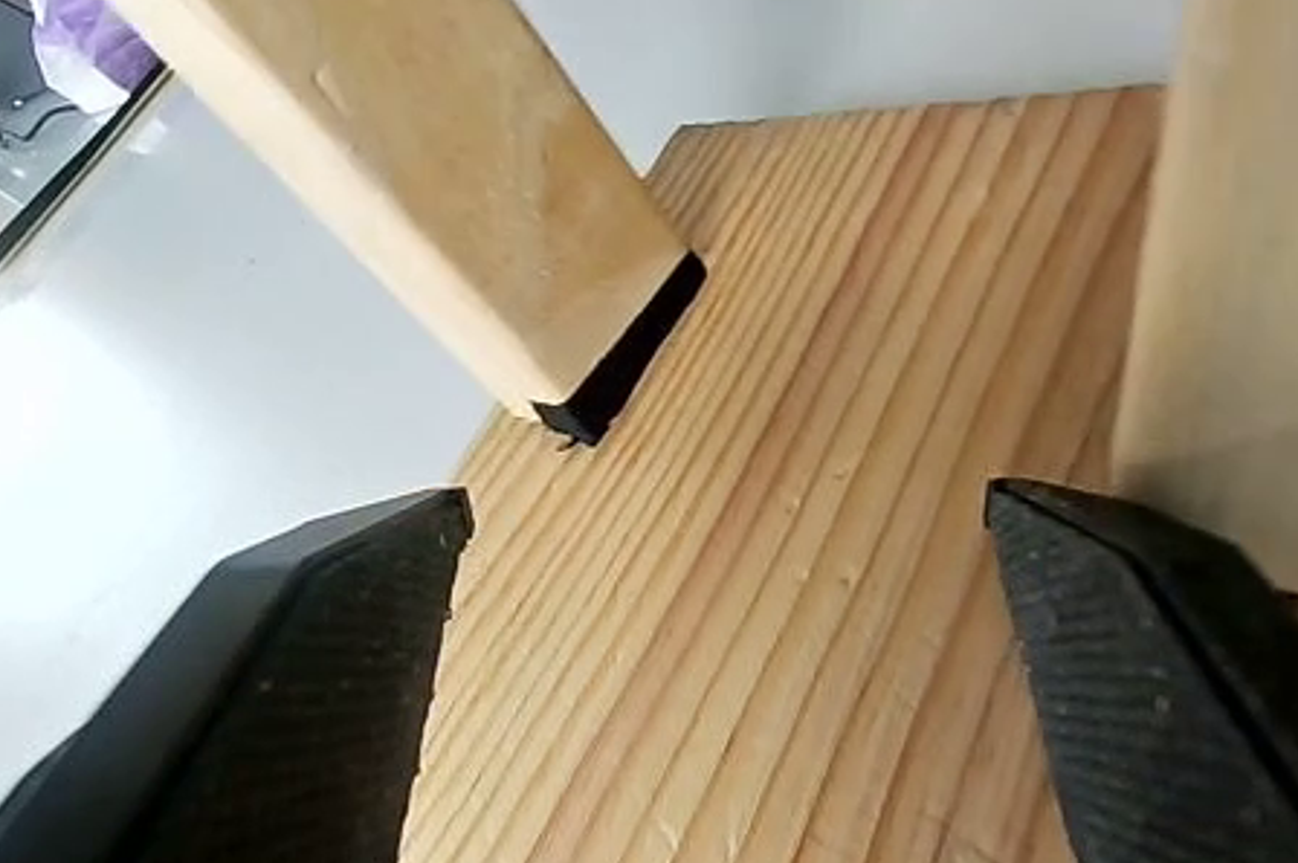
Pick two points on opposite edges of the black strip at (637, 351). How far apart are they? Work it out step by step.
Physical size ≈ 4.0 cm
Edges: (559, 429), (698, 293)
Apparent size = sqrt((698 - 559)^2 + (429 - 293)^2) = 194 px
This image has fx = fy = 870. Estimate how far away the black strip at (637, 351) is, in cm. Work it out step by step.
Depth = focal length * physical size / apparent size = 870 * 4.0 / 194 = 17.9 cm
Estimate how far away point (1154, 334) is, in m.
0.080
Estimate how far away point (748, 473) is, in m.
0.143
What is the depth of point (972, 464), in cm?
12.3
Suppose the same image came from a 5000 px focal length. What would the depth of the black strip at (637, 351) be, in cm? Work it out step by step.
Depth = focal length * physical size / apparent size = 5000 * 4.0 / 194 = 103.1 cm
